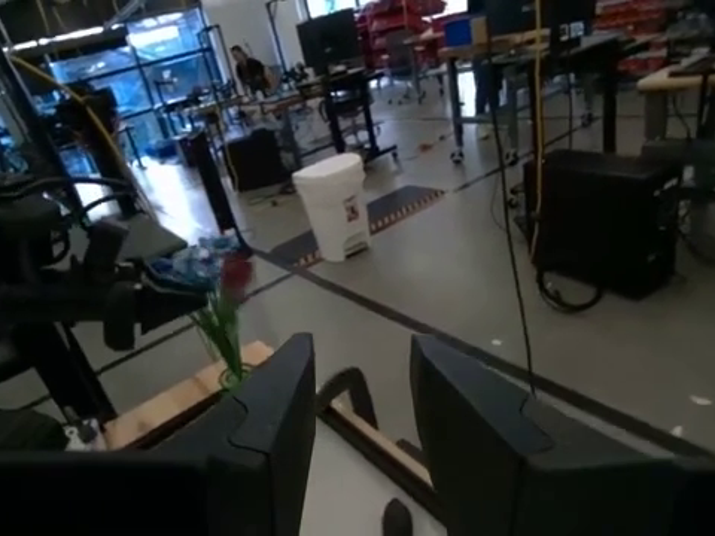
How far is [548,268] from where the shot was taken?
8.091 ft

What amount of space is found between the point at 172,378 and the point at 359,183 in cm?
165.8

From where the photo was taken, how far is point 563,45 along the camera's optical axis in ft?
8.496

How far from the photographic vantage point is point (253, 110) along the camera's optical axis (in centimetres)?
514.7

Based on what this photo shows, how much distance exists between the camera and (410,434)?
1.761m

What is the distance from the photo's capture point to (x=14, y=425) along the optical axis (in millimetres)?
572

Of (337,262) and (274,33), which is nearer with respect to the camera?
(337,262)

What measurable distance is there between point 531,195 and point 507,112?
6.612 feet

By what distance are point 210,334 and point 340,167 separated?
2580 mm

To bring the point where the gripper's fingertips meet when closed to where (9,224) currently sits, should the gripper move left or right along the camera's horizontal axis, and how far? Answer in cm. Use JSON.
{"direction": "left", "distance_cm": 32.1}

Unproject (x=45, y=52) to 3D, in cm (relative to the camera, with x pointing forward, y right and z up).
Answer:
(435.8, -296.5, 204.7)

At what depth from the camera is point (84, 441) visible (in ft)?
2.350

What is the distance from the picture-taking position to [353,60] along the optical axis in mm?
4651

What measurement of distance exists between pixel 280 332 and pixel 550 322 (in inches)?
51.72

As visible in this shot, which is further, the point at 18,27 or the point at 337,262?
the point at 18,27

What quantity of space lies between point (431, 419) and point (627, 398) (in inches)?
74.74

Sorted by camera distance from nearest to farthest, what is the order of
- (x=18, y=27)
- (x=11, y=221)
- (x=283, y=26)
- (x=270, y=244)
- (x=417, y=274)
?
(x=11, y=221) → (x=417, y=274) → (x=270, y=244) → (x=18, y=27) → (x=283, y=26)

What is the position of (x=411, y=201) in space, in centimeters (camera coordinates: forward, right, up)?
(391.0, 42.2, 52.6)

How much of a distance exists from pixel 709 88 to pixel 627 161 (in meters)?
0.415

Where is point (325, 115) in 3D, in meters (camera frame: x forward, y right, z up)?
(4.883, -0.331, 1.536)

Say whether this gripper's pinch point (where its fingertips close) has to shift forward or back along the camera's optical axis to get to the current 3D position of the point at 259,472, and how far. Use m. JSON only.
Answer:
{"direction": "back", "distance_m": 0.054}

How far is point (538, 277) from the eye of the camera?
242.4cm

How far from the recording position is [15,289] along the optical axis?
446mm

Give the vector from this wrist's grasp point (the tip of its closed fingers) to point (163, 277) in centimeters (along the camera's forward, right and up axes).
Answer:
(40.2, -21.3, 0.9)

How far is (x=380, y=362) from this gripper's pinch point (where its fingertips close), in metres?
2.095

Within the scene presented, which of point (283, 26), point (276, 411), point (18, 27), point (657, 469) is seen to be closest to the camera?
point (657, 469)
